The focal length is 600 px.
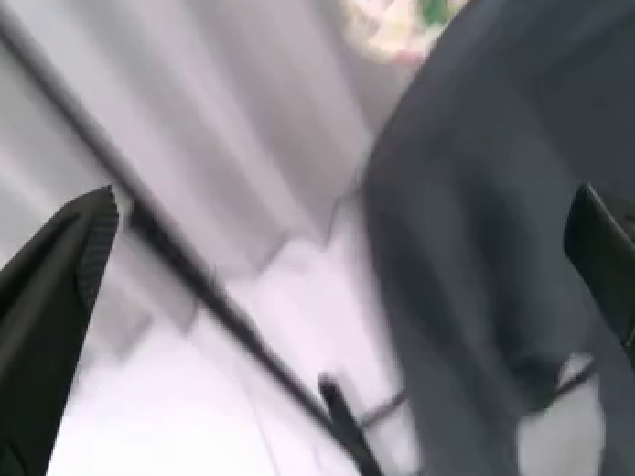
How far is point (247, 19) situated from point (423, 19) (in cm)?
57.9

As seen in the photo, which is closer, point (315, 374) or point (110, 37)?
point (110, 37)

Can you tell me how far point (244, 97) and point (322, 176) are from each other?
1.068 feet

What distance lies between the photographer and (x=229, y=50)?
46.76 inches

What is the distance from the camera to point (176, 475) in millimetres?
1242

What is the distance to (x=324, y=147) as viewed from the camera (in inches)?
57.21

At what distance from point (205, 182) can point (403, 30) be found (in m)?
0.737

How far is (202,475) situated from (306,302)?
17.37 inches

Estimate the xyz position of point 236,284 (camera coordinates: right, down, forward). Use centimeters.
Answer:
(-21.0, 12.0, 153.6)

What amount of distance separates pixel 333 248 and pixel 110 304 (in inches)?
22.40

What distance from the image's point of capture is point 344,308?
1370 mm

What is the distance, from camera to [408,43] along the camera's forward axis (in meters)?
0.735

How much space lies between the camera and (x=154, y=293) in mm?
1441

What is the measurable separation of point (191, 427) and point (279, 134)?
2.228ft

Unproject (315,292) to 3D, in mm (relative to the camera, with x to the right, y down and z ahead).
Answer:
(-7, 128, 1431)

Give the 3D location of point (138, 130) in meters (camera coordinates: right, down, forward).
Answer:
(-0.374, -0.223, 1.214)

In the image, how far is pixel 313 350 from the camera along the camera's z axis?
132.4 cm

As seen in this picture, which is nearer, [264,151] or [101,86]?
[101,86]

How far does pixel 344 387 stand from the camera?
124.1cm

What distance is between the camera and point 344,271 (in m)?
1.435

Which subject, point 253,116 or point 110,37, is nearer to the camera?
point 110,37
